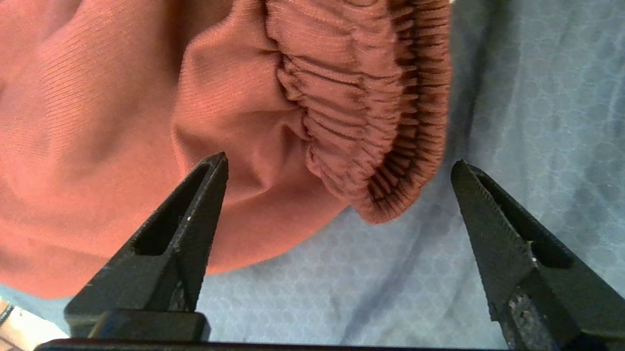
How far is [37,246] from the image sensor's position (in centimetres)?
19.1

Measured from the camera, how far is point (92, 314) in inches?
2.38

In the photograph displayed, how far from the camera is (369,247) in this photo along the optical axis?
0.487 feet

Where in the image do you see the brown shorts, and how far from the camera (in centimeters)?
(146, 122), 14.7 centimeters

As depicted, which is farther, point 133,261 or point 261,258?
point 261,258

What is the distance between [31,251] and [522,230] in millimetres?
258

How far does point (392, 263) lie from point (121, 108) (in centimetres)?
14.2

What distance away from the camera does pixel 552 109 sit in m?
0.119

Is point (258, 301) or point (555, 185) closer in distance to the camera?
point (555, 185)

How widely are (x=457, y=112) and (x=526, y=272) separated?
0.078m

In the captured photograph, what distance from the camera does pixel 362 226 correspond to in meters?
0.150

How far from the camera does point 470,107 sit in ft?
0.426

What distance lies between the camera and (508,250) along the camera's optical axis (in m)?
0.081

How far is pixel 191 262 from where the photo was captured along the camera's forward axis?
8.4 centimetres

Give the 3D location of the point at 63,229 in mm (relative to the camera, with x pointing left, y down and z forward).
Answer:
(140, 29, 173)

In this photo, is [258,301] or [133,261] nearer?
[133,261]

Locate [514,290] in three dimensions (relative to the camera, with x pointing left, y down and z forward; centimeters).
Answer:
(-5.1, 2.9, 7.8)

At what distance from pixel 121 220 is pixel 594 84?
21.8 centimetres
